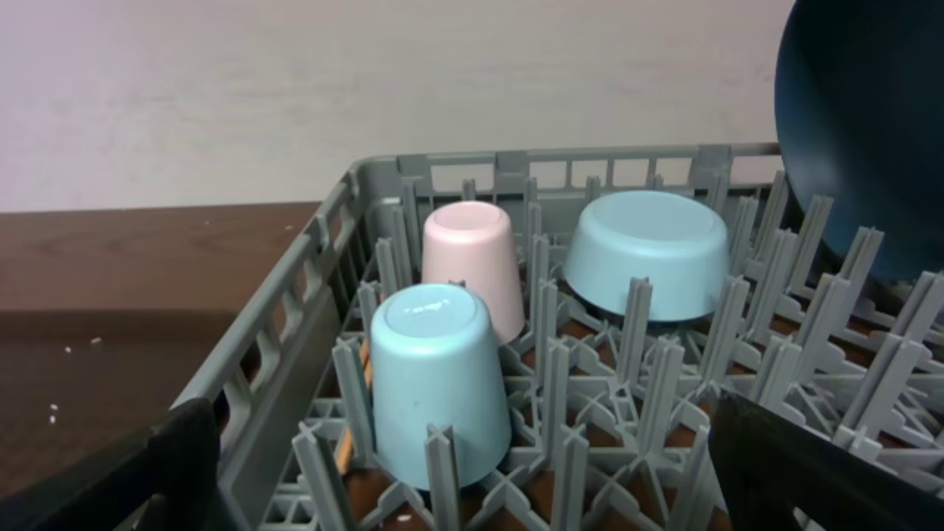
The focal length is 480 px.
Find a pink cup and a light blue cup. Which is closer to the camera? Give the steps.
Pink cup: pixel (469, 255), depth ≈ 29.5 cm
Light blue cup: pixel (434, 347), depth ≈ 20.7 cm
Depths: 20.7 < 29.5
Closer: light blue cup
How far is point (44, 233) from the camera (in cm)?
59.0
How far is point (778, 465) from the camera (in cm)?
7.2
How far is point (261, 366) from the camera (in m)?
0.262
